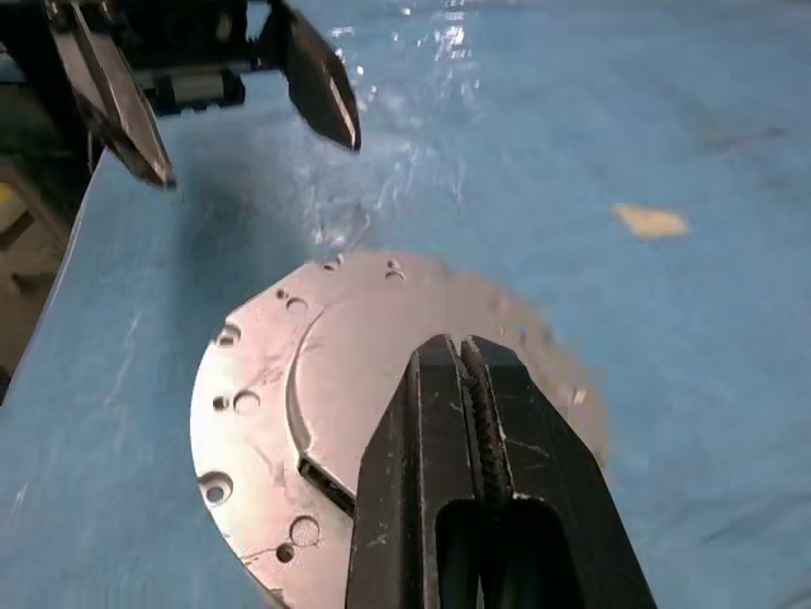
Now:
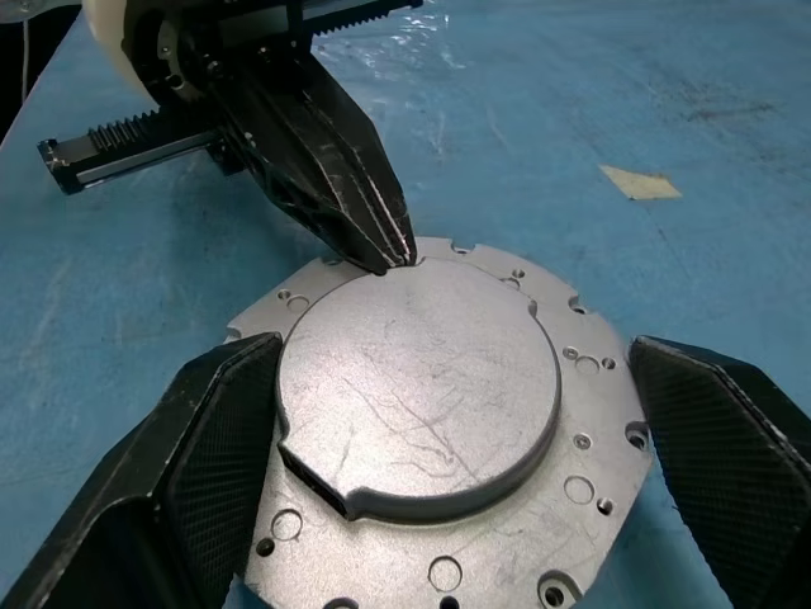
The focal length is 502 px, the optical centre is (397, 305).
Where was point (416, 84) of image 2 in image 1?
[438, 128]
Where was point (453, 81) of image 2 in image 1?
[473, 123]
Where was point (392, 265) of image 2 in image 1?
moved
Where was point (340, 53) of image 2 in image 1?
[368, 100]
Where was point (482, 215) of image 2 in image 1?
[496, 259]
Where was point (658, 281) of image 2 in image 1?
[660, 320]
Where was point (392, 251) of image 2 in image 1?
moved
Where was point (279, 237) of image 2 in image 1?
hidden
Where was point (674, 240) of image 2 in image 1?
[679, 278]
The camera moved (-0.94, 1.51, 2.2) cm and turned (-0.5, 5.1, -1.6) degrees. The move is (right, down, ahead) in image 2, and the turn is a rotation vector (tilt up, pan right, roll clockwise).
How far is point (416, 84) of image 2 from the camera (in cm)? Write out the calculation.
In image 1: (438, 128)
Lens distortion: small
With the camera's turn undone = (438, 128) rotated by (0.5, -5.1, 1.6) degrees = (398, 124)
Parallax in y = 124 - 84 = 40 px
Pixels from centre = 124 - 305 = -181 px
Depth = (focal length * move down - pixels from centre * move ahead) / parallax = (502 * 1.51 - (-181) * 2.2) / 40 = (758.02 - (-398.2)) / 40 = 1156.22 / 40 = 28.9 cm
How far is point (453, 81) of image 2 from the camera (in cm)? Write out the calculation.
In image 1: (473, 123)
Lens distortion: small
With the camera's turn undone = (473, 123) rotated by (0.5, -5.1, 1.6) degrees = (433, 121)
Parallax in y = 121 - 81 = 40 px
Pixels from centre = 121 - 305 = -184 px
Depth = (focal length * move down - pixels from centre * move ahead) / parallax = (502 * 1.51 - (-184) * 2.2) / 40 = (758.02 - (-404.8)) / 40 = 1162.82 / 40 = 29.1 cm
